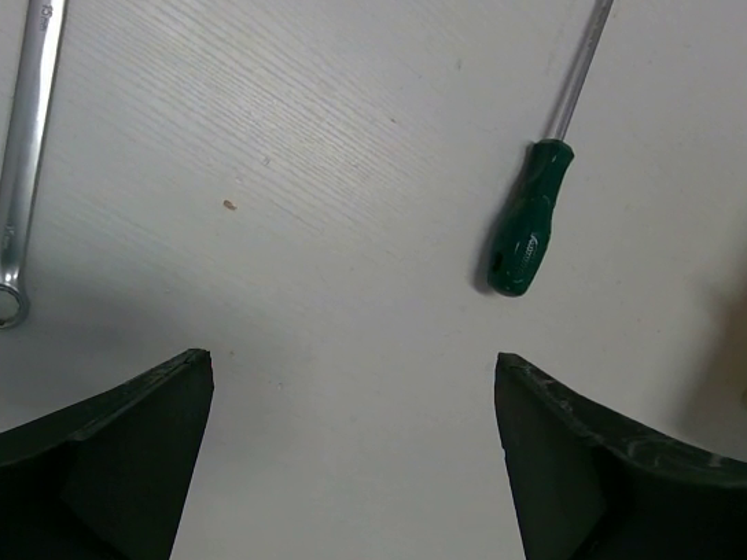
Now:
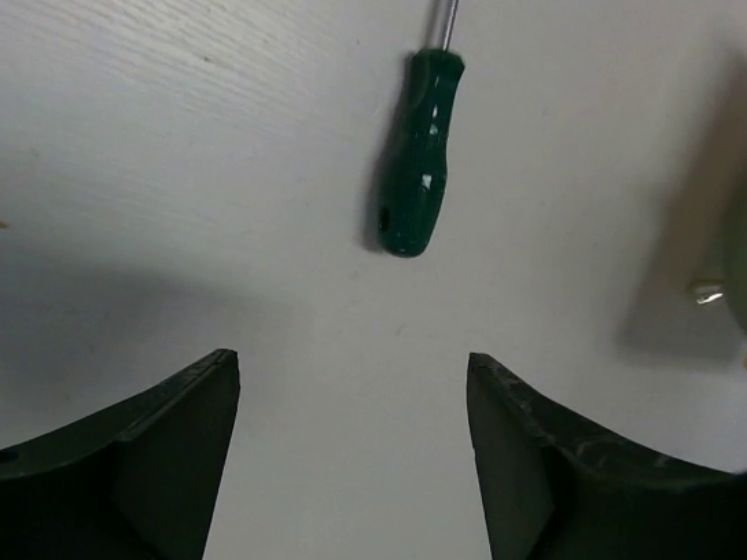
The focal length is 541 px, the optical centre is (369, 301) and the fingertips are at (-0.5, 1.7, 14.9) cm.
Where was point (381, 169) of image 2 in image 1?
[498, 225]
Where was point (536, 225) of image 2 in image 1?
[612, 301]
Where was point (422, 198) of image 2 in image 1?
[529, 249]
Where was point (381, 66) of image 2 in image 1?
[508, 149]
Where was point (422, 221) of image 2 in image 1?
[527, 266]
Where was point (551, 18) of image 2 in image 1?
[640, 135]
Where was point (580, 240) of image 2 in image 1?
[648, 323]
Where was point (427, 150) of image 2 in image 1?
[538, 212]
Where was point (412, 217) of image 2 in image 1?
[520, 261]
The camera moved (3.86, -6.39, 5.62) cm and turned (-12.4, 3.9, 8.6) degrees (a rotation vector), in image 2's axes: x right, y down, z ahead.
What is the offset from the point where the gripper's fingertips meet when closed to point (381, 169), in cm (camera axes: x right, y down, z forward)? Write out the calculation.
Match in image 1: (498, 225)
Lens distortion: small
With the camera's turn undone = (498, 225) rotated by (12.4, -3.9, -8.6) degrees = (444, 85)
Disparity in y = 85 - 169 = -84 px
Pixels from centre = 85 - 301 = -216 px
Depth = (focal length * move down - pixels from centre * move ahead) / disparity = (541 * (-6.39) - (-216) * 5.62) / (-84) = (-3456.99 - (-1213.92)) / (-84) = -2243.07 / (-84) = 26.7 cm
Right of the camera = (x - centre x) * depth / focal length = (381 - 369) * 26.7 / 541 = 0.6 cm
Down from the camera = (y - centre y) * depth / focal length = (169 - 301) * 26.7 / 541 = -6.5 cm
From the fingertips = (right, down, depth) - fingertips = (0.6, -6.5, 26.7) - (-0.5, 1.7, 14.9) = (1.1, -8.2, 11.8) cm
If I closed now, would that point be between the fingertips? no
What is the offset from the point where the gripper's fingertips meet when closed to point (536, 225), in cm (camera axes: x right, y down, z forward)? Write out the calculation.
Match in image 1: (612, 301)
Lens distortion: small
With the camera's turn undone = (612, 301) rotated by (12.4, -3.9, -8.6) degrees = (564, 150)
Disparity in y = 150 - 225 = -75 px
Pixels from centre = 150 - 301 = -151 px
Depth = (focal length * move down - pixels from centre * move ahead) / disparity = (541 * (-6.39) - (-151) * 5.62) / (-75) = (-3456.99 - (-848.62)) / (-75) = -2608.37 / (-75) = 34.8 cm
Right of the camera = (x - centre x) * depth / focal length = (536 - 369) * 34.8 / 541 = 10.7 cm
Down from the camera = (y - centre y) * depth / focal length = (225 - 301) * 34.8 / 541 = -4.9 cm
From the fingertips = (right, down, depth) - fingertips = (10.7, -4.9, 34.8) - (-0.5, 1.7, 14.9) = (11.2, -6.6, 19.9) cm
If I closed now, would that point be between the fingertips? no
